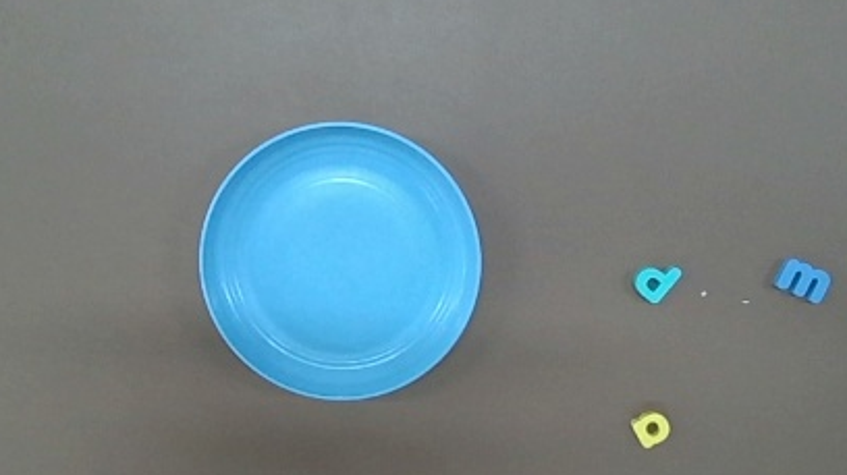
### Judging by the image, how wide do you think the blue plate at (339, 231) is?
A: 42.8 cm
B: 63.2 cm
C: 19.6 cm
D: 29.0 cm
C: 19.6 cm

